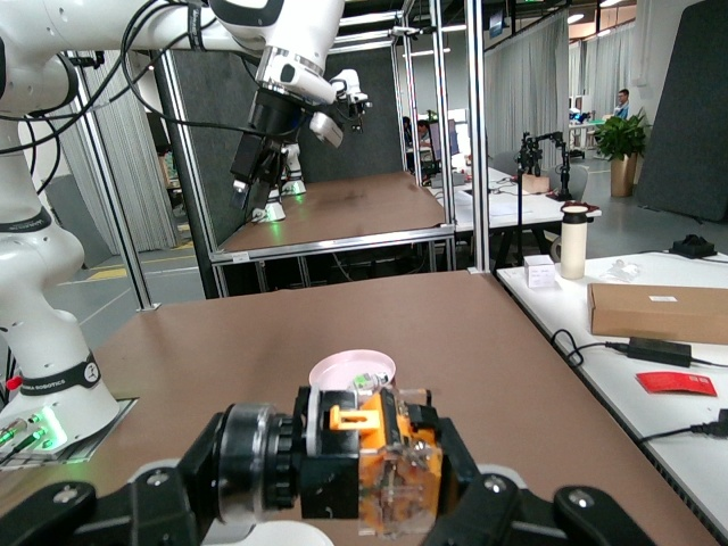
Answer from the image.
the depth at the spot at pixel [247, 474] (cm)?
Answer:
12.2
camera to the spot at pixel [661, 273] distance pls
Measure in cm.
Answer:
128.4
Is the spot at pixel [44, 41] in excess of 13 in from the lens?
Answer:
yep
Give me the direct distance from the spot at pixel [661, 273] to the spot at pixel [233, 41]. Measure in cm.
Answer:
128.9
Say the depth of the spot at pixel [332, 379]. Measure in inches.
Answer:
36.3
